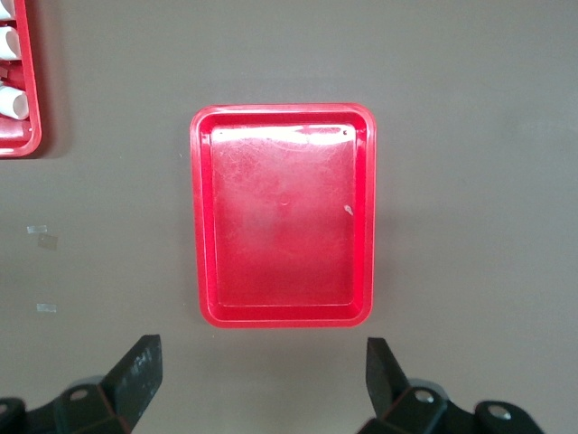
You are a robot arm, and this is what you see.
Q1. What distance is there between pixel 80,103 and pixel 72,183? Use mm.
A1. Somewhere around 121mm.

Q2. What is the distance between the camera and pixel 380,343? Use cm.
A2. About 13.7cm.

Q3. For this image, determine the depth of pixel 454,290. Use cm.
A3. The depth is 55.8cm.

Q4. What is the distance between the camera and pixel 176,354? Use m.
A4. I'd estimate 0.580m.

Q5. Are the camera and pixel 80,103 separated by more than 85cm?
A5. Nope.

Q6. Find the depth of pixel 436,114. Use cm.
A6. Roughly 51.7cm from the viewpoint.

